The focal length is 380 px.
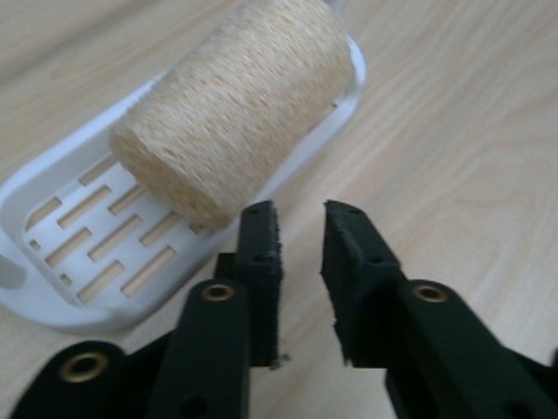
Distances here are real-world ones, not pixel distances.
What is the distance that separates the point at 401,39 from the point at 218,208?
0.148 metres

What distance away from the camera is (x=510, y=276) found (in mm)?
145

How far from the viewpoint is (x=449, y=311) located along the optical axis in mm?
67

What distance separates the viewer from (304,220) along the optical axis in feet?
0.480

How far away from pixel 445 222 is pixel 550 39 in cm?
13.9

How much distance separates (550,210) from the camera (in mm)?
160

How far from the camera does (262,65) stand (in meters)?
0.115

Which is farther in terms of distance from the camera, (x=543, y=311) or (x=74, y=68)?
(x=74, y=68)

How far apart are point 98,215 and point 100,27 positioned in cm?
10.5

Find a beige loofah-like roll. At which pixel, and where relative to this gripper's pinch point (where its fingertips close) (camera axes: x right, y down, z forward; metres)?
(236, 105), offset (-0.018, -0.038, -0.004)

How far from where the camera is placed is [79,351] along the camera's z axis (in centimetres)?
5.8

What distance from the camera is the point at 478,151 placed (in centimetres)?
17.0

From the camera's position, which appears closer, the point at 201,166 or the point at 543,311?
the point at 201,166

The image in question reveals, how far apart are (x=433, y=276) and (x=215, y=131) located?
0.312 ft

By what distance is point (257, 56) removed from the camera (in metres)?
0.115

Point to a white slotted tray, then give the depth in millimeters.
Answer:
[72, 262], 129 millimeters

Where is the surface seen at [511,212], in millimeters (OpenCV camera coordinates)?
(95, 1, 158)

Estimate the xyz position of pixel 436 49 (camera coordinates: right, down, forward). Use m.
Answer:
(0.081, -0.082, 0.197)

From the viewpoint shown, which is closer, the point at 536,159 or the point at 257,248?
the point at 257,248
